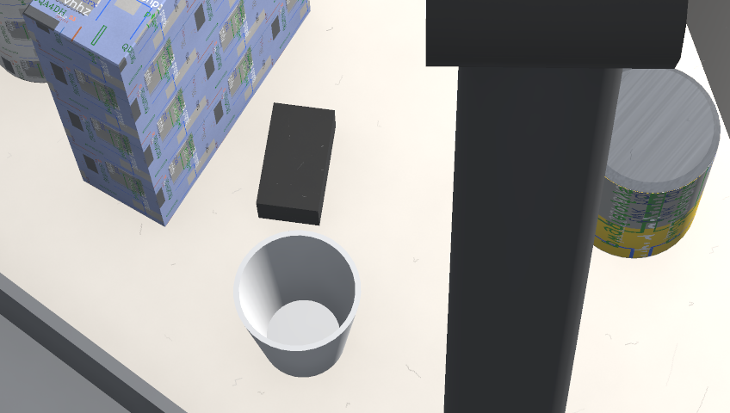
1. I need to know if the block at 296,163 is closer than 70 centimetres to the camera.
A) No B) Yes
A)
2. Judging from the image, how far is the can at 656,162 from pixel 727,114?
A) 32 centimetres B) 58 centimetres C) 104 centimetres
C)
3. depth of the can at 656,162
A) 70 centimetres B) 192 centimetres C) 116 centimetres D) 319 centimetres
C)
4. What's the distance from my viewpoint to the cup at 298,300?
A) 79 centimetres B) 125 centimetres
B)
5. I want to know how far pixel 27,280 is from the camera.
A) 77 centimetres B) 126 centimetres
B)
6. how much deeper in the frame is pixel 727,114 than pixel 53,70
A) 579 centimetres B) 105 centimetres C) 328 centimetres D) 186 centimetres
B)
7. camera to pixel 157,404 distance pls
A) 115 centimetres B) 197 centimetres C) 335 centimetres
A)
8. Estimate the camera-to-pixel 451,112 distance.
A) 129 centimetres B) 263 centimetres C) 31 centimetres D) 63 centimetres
A)
